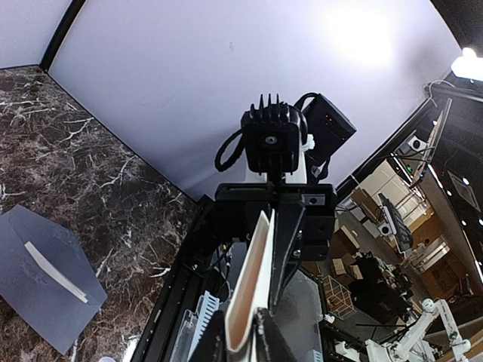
- In 'the white strip is ___ the camera than the letter', which phrase, farther from or closer to, would make the sentence right?
= farther from
- If the robot clears objects from left to right in the image, which does it pick first, the letter or the envelope?
= the envelope
- If a photographer sorted just the white strip and the letter into near and far layers, would the letter go in the foreground or the background?
= the foreground
- Suppose something hits the letter on the side opposite the white strip. Does the letter move right or left in the image?
= left
- If someone accidentally deleted half the image and the envelope vanished, which half went, right or left?
= left
- Poking the white strip so it moves toward the image's vertical centre line: right or left side?
= left
